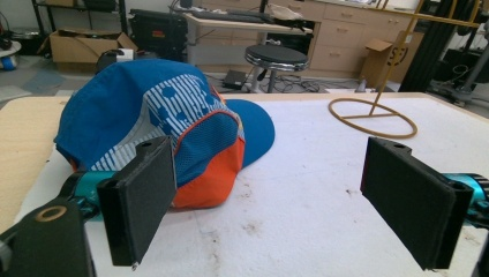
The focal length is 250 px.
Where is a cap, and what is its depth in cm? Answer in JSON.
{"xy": [148, 99], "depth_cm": 19.8}
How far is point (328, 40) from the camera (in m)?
2.836
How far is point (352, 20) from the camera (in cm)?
278.6
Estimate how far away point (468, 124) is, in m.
0.520
